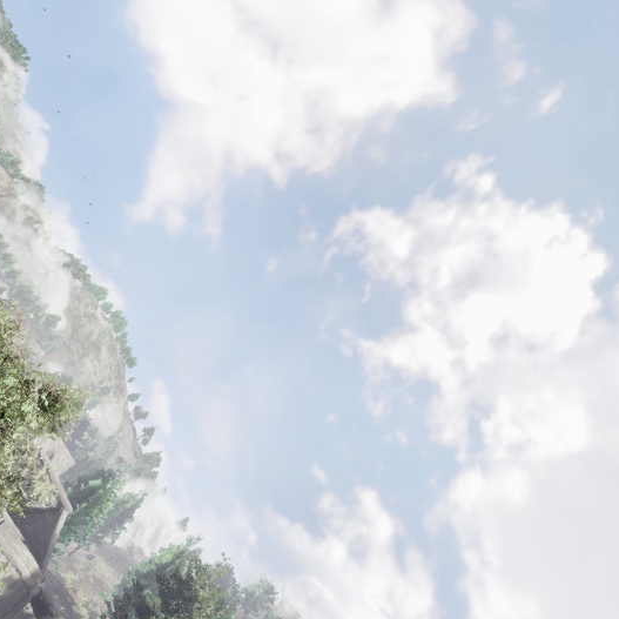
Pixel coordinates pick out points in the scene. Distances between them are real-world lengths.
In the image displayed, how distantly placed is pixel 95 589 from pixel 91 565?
1296 centimetres

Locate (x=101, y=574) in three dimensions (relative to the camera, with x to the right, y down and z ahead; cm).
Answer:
(-3503, 4418, 5994)

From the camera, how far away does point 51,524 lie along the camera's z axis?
75.6 ft

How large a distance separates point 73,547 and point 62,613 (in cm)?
3134

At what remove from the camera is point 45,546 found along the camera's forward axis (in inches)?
843

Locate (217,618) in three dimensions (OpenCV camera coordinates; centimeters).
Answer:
(-729, 2376, 2832)

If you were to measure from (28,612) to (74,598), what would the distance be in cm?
1597

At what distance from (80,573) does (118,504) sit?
376 inches

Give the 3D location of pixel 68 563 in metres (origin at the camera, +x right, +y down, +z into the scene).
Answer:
(-32.27, 33.67, 47.48)

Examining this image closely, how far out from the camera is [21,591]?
18654 millimetres

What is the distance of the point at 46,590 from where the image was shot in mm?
19473

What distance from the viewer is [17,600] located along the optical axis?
18488mm

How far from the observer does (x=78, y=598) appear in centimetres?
4059

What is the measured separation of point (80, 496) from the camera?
99.9 feet

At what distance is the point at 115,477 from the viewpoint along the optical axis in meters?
40.2

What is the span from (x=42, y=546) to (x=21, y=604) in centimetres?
323

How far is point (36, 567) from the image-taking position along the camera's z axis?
63.0ft

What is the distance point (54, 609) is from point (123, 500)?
135 ft
